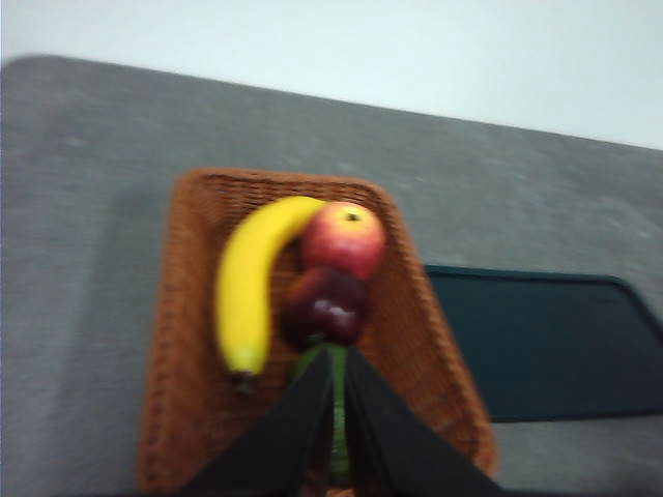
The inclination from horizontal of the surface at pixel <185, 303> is 63 degrees.
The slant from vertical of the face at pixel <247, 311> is 86 degrees.
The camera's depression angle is 40 degrees.
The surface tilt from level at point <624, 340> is 1 degree.
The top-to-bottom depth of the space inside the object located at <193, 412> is 5 cm.
